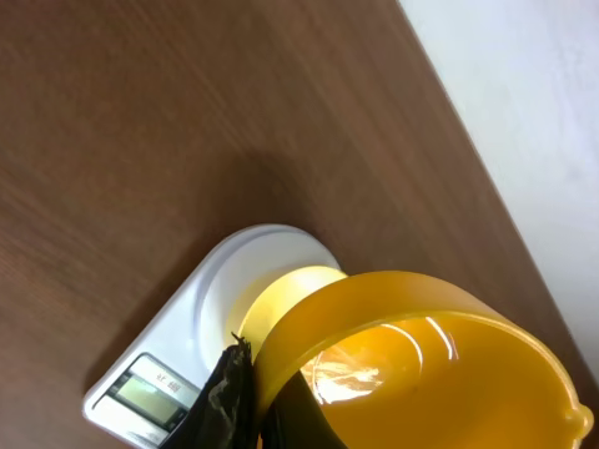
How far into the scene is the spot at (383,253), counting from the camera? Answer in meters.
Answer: approx. 0.456 meters
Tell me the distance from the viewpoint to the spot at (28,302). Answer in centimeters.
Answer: approx. 26.6 centimeters
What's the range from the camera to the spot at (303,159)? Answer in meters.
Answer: approx. 0.386 meters
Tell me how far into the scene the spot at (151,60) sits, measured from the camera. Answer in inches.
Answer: approx. 11.9 inches
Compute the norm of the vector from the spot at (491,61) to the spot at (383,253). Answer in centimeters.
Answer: approx. 22.7 centimeters
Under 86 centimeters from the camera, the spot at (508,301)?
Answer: yes
